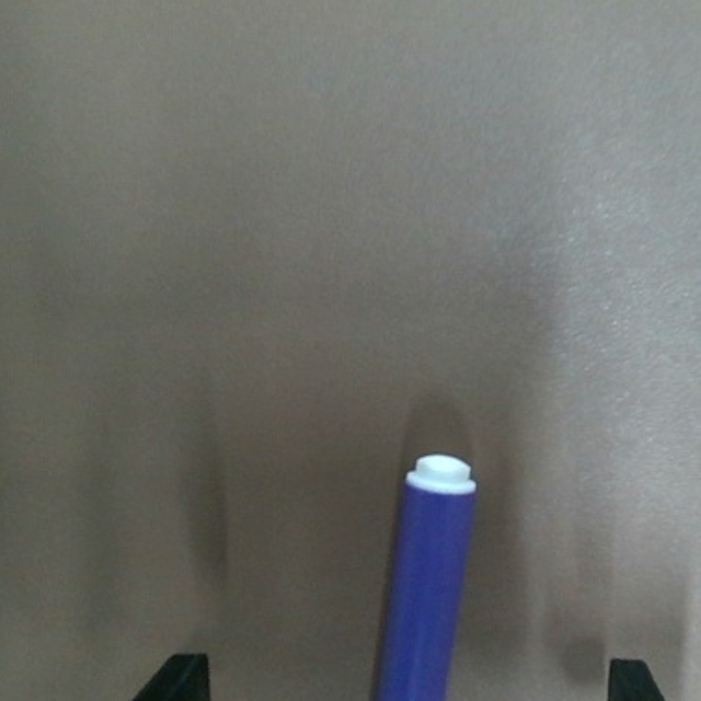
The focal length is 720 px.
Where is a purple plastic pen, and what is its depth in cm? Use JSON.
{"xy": [439, 489], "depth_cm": 14.8}
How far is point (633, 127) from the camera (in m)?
0.152
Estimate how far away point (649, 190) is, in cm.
15.3
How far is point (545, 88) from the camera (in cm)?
15.2
